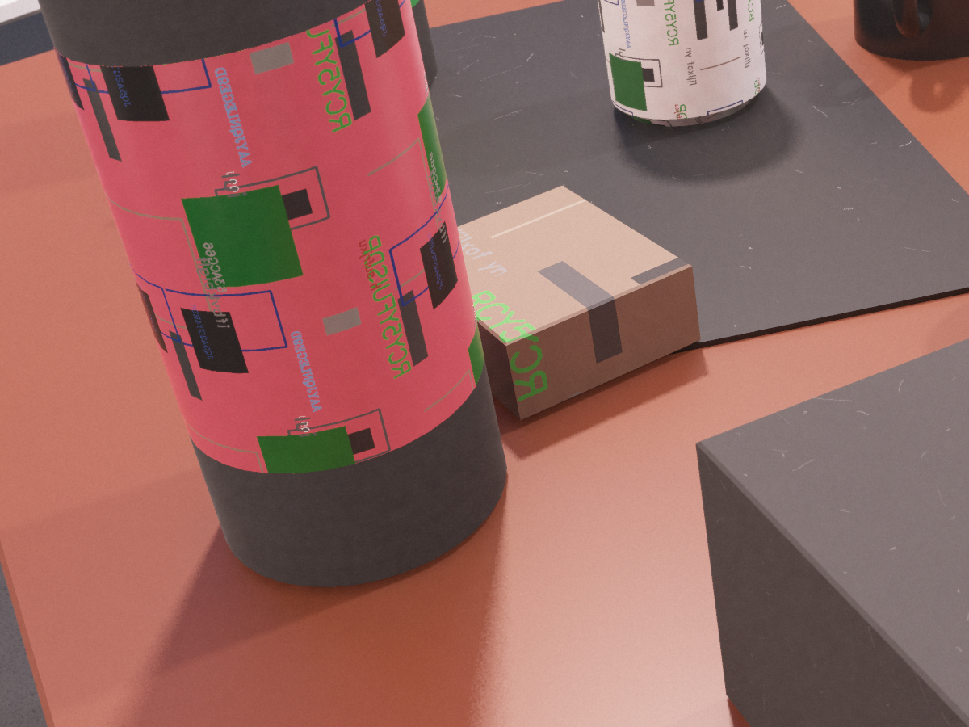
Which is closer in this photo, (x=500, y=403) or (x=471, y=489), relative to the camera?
(x=471, y=489)

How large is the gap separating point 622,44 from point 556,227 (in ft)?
0.478

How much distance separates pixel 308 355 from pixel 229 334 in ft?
0.067

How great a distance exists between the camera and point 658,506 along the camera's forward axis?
1.353 ft

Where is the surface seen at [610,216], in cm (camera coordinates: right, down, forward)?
(4.3, -5.1, 49.9)

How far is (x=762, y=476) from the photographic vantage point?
29.3 centimetres

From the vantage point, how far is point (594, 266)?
1.547ft

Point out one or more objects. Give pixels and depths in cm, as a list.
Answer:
- box (571,299): 45.6 cm

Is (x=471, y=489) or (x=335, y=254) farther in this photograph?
(x=471, y=489)

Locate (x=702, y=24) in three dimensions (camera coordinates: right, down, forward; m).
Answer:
(0.089, -0.139, 0.593)

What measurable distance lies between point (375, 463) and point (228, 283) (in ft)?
0.213

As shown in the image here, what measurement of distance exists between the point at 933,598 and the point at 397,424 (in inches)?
6.46

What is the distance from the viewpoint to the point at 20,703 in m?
1.369

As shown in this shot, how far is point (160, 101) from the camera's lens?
329 millimetres

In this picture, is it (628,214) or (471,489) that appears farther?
(628,214)

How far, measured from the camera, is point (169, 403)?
50.8 centimetres

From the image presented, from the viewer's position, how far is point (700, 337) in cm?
47.9

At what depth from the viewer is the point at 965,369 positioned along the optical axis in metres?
0.311
